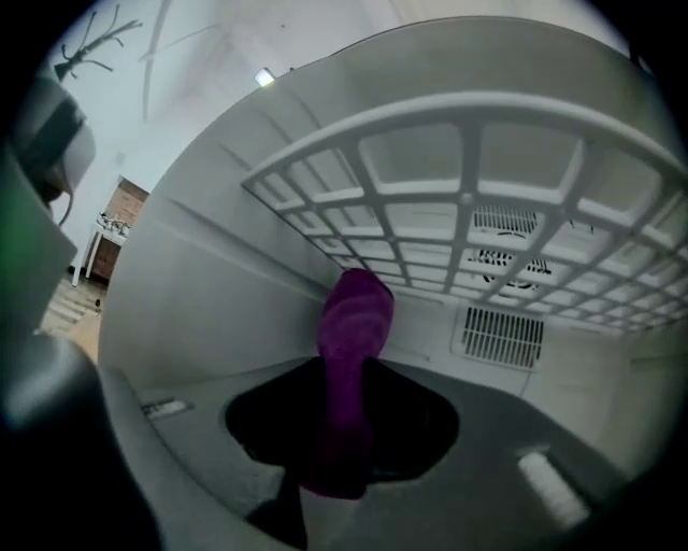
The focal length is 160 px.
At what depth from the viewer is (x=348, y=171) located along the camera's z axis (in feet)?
0.510

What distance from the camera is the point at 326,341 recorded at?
0.104 m

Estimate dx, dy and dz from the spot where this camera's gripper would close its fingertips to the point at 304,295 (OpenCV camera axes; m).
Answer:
(-0.026, -0.036, 0.024)

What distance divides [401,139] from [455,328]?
246 millimetres

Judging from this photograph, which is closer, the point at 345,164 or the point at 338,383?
the point at 338,383

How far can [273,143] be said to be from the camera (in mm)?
85

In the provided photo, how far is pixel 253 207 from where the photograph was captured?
8.4 cm

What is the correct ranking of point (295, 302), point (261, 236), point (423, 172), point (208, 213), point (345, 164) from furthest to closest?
point (423, 172)
point (345, 164)
point (295, 302)
point (261, 236)
point (208, 213)

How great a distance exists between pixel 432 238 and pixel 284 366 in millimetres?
106

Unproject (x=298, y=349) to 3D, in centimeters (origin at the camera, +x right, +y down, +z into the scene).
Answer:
(-4.1, 6.4, 13.0)

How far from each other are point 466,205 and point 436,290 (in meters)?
0.115

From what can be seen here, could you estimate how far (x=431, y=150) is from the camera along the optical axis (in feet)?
0.580

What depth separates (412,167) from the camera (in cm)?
21.5

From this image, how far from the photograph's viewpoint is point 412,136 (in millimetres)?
168

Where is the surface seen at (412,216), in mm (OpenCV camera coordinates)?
(94, -81, 212)

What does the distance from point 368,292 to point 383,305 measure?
0.015 metres

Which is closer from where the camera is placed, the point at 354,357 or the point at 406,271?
the point at 354,357

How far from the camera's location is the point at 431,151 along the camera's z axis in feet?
0.584

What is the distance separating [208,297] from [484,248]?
13.9 cm

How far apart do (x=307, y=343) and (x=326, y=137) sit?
14.8cm

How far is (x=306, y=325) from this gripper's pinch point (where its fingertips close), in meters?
0.041

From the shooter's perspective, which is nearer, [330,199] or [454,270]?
[330,199]

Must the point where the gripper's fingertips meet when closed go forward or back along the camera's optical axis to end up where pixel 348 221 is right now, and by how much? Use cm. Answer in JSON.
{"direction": "forward", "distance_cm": 6.3}

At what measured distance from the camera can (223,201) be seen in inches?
2.77

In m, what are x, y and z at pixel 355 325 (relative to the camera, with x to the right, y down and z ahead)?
(0.007, 0.034, 0.106)

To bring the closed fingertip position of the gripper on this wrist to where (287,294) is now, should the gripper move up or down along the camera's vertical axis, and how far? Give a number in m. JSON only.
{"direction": "up", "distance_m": 0.039}

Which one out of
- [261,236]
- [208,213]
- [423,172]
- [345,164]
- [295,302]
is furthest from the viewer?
[423,172]
